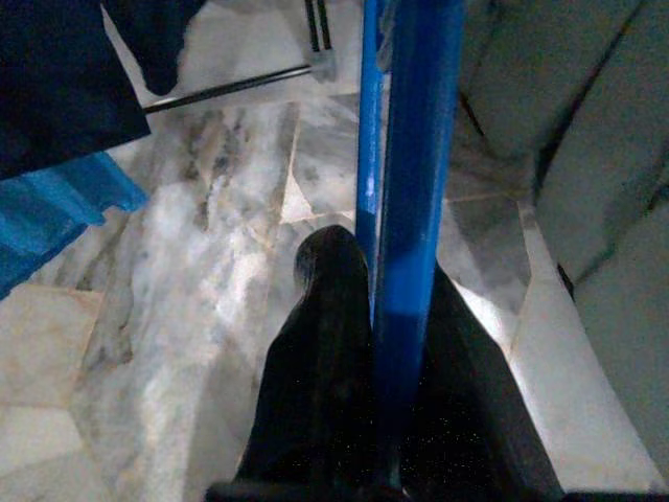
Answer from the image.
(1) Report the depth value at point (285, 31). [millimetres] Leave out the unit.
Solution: 1030
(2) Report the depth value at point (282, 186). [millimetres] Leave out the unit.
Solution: 863
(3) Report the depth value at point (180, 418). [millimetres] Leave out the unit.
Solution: 706
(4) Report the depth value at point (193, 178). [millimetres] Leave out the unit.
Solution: 880
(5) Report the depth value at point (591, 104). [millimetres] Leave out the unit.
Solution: 576
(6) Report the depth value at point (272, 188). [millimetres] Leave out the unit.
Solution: 862
